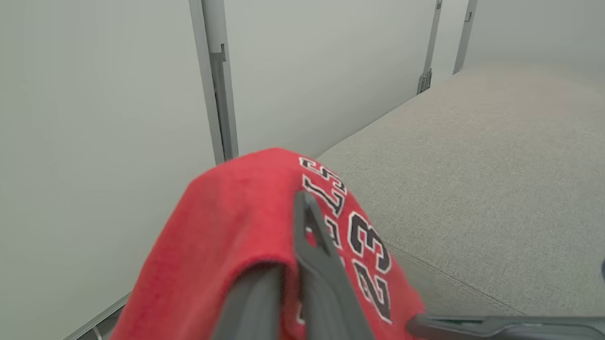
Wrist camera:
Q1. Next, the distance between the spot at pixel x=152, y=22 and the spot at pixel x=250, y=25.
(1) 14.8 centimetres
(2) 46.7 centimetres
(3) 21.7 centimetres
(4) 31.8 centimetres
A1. (3)

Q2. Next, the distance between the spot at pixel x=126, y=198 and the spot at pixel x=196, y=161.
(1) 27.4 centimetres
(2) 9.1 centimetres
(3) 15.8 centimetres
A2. (3)

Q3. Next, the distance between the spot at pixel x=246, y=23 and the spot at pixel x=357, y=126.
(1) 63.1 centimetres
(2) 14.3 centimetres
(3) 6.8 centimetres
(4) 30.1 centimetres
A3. (1)

